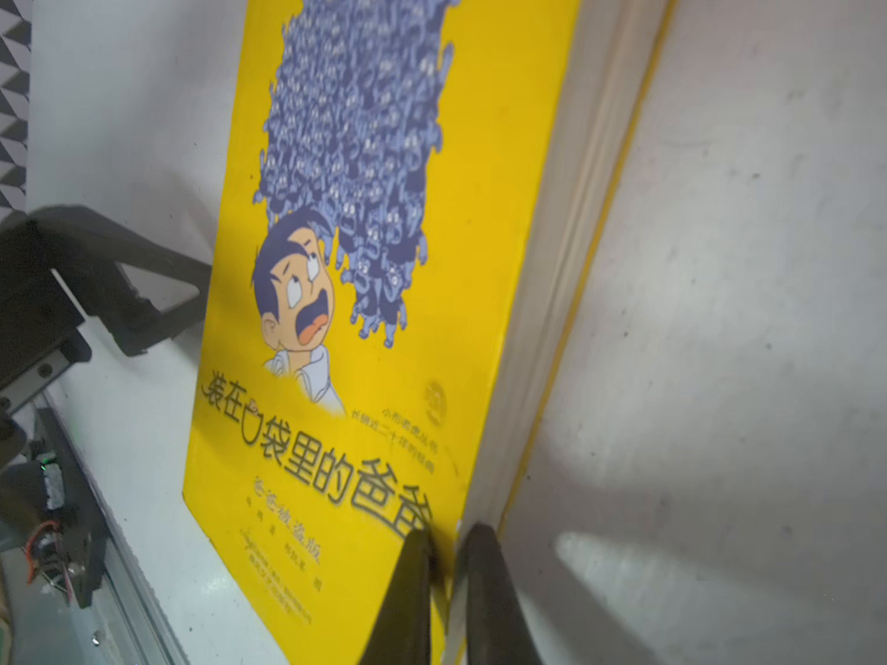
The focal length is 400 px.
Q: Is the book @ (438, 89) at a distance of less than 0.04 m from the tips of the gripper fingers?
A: no
